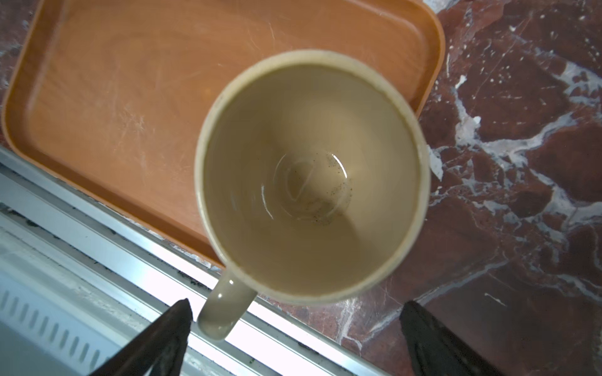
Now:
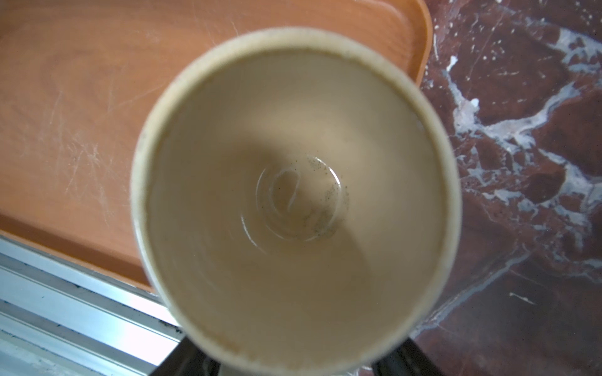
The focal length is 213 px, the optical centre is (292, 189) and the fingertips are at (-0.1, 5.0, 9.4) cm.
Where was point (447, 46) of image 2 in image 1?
[459, 65]
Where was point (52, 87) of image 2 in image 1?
[112, 62]
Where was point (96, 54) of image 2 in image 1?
[151, 38]
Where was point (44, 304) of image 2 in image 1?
[86, 243]
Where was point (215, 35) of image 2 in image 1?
[253, 33]
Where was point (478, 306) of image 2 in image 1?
[455, 300]
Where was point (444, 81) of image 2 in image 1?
[452, 97]
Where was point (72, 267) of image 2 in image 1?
[112, 215]
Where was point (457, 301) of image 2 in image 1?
[436, 293]
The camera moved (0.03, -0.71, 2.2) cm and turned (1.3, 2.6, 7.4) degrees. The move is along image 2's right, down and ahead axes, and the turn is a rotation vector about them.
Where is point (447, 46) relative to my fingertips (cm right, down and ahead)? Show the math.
Same point in image 1: (459, 65)
Lens distortion: small
Without the rotation = (459, 65) rotated by (-1.3, -2.6, -7.4) degrees = (426, 56)
Disparity in x = 426 - 447 = -21 px
Pixels from centre = 426 - 292 = 134 px
Depth = (focal length * move right - pixels from centre * move ahead) / disparity = (213 * 0.03 - 134 * 2.2) / (-21) = (6.39 - 294.8) / (-21) = -288.41 / (-21) = 13.7 cm
Right of the camera: about 10.0 cm
Down from the camera: about -8.6 cm
Offset = (right, down, depth) - fingertips = (10.0, -8.6, 13.7) - (-0.1, 5.0, 9.4) = (10.1, -13.6, 4.3) cm
Between the fingers? no
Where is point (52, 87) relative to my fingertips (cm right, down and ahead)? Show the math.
Same point in image 1: (112, 62)
Lens distortion: small
Without the rotation = (112, 62) rotated by (-1.3, -2.6, -7.4) degrees = (82, 89)
Disparity in x = 82 - 52 = 30 px
Pixels from centre = 82 - 292 = -210 px
Depth = (focal length * move right - pixels from centre * move ahead) / disparity = (213 * 0.03 - (-210) * 2.2) / 30 = (6.39 - (-462)) / 30 = 468.39 / 30 = 15.6 cm
Right of the camera: about -17.6 cm
Down from the camera: about -7.0 cm
Offset = (right, down, depth) - fingertips = (-17.6, -7.0, 15.6) - (-0.1, 5.0, 9.4) = (-17.5, -12.0, 6.2) cm
Between the fingers? no
